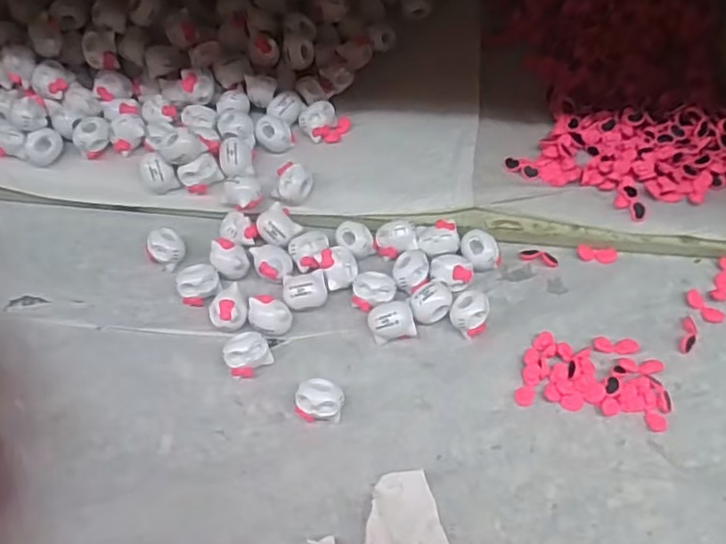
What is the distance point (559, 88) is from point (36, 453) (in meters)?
0.40

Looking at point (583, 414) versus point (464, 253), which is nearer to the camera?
point (583, 414)

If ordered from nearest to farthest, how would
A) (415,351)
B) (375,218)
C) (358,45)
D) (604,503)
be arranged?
(604,503), (415,351), (375,218), (358,45)

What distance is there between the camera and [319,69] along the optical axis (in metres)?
0.46

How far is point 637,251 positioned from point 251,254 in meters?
0.24

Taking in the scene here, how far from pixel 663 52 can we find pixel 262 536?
41.3cm

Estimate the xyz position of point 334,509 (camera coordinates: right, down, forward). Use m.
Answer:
(-0.015, 0.121, 0.322)

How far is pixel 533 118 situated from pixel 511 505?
0.26 metres

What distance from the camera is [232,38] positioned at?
0.45 metres

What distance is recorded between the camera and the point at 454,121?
0.44 m

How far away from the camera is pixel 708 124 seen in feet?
1.35

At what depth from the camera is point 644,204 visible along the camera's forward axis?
39.3 centimetres

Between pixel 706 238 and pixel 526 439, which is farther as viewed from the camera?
pixel 706 238

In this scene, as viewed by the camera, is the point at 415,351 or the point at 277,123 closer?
the point at 415,351

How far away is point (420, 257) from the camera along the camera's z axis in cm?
38.6

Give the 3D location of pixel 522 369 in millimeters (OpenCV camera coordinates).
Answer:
(90, 55, 358)

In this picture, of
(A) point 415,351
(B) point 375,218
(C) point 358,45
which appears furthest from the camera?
(C) point 358,45

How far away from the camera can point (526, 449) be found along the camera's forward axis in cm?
33.7

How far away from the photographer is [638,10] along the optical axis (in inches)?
17.89

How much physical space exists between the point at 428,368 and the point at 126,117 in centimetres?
26.0

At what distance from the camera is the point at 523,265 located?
398mm

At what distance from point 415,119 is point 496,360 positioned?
0.588ft

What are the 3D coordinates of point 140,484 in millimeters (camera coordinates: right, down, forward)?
(-116, 111, 329)
